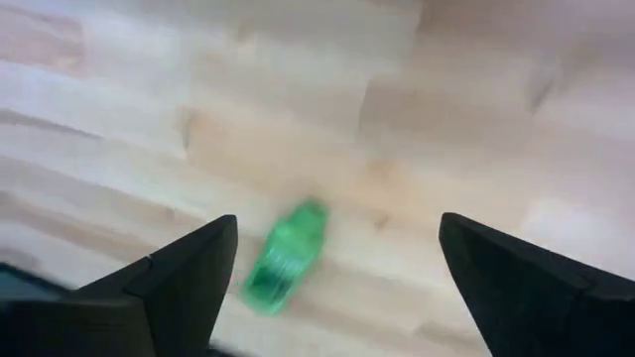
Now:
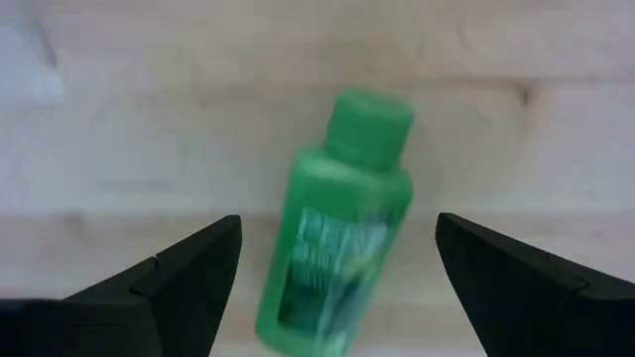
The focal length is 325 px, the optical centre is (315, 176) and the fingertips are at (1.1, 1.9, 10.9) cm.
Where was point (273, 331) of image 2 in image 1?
[250, 295]
